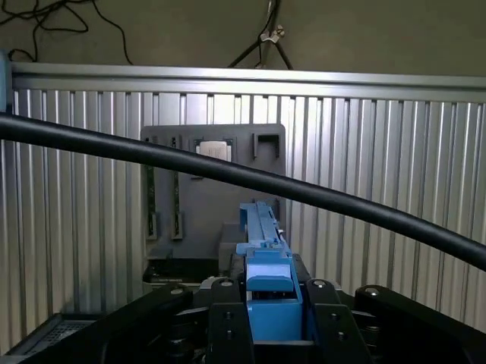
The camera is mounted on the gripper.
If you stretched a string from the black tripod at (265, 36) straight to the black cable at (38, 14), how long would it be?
Straight-line distance, the black tripod at (265, 36) to the black cable at (38, 14): 1026 mm.
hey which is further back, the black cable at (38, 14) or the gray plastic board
Seen from the camera, of the black cable at (38, 14) and the gray plastic board the further one is the black cable.
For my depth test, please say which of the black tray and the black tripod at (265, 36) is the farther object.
Ranking the black tray and the black tripod at (265, 36) by depth, the farther comes out as the black tripod.
